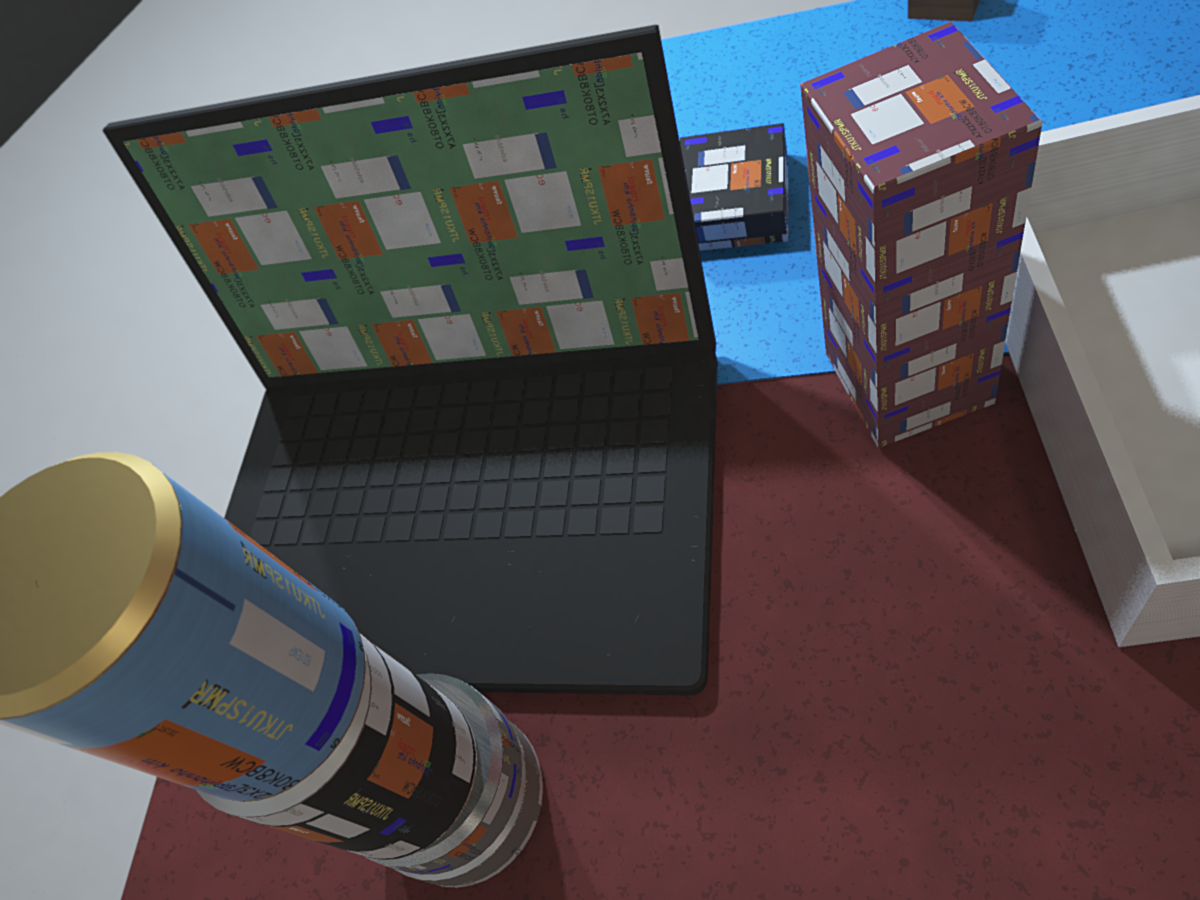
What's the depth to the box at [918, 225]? ~38 centimetres.
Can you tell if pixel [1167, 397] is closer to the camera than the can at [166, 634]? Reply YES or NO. NO.
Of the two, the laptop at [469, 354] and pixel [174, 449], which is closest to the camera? The laptop at [469, 354].
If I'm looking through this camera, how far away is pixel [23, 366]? ~195 centimetres.
